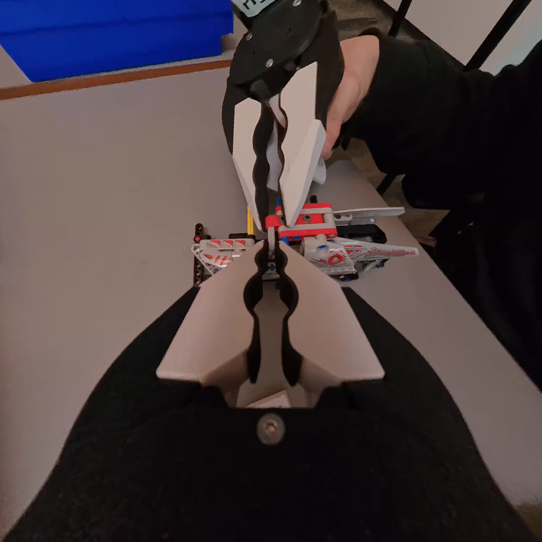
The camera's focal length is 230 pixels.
- Does the camera see the grey table at (115, 201) from a shorter distance than the red block at (300, 220)?
= No.
- What's the range from the camera to the half-built lego vehicle at (334, 255), in centimetres? Digits only.
= 15.6
- Could you estimate how far the surface at (45, 452) is from the camera, in centimetres? Digits only.
= 16.6
- whether the surface at (54, 246) is farther from the viewer than the blue bin at (115, 29)
= No.
- Is the surface at (172, 97) less than 70 centimeters away from where the picture was taken?
= Yes.
